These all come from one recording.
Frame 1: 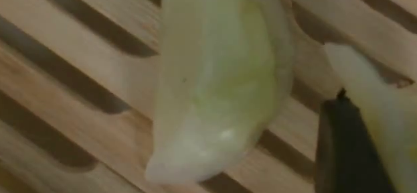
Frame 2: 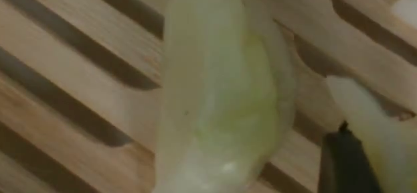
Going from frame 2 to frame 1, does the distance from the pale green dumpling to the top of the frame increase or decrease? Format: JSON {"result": "decrease"}
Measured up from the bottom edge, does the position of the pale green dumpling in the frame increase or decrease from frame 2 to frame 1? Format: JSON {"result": "increase"}
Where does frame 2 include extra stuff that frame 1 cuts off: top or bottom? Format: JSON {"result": "top"}
